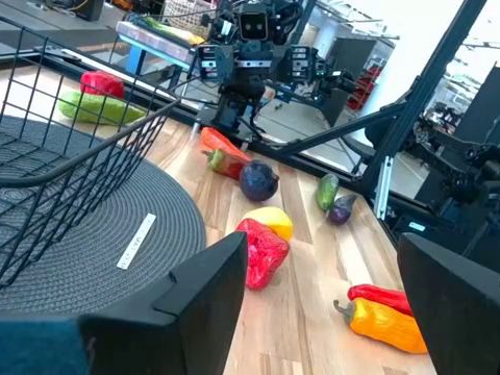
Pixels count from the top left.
**need to line the fingers up with the long red pepper at (393, 298), which way, left or right?**
It's right for the long red pepper at (393, 298).

**Identify whether the yellow lemon is left or right of the gripper in the image.**
It's left for the yellow lemon.

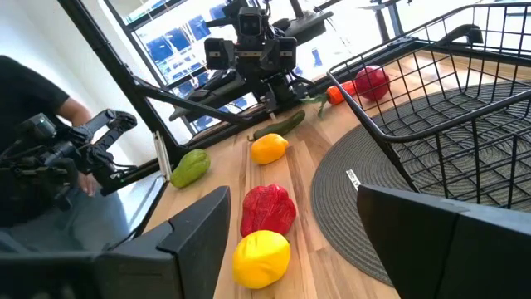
**need to line the fingers up with the basket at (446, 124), which way, left or right?**
It's right for the basket.

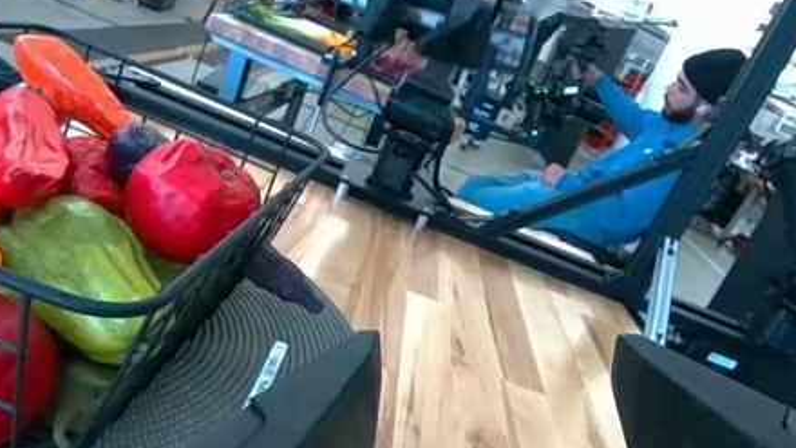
**need to line the fingers up with the pepper at (18, 156), which way, left or right?**
It's left for the pepper at (18, 156).

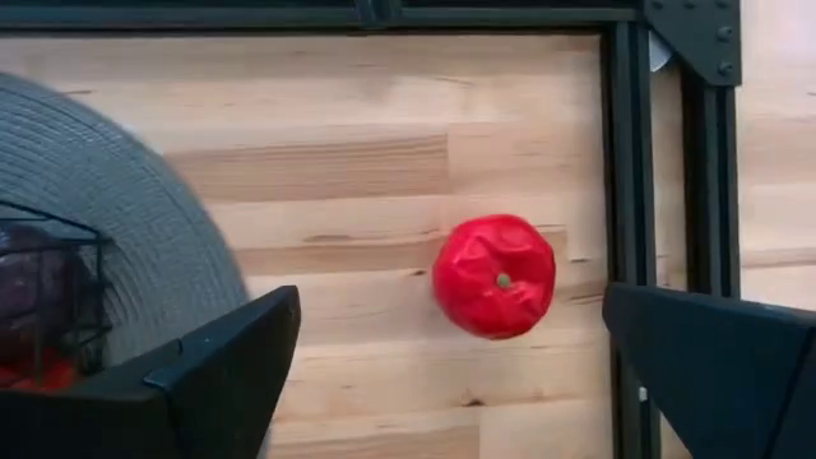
**need to line the fingers up with the dark purple eggplant, which way, left or right?**
It's left for the dark purple eggplant.

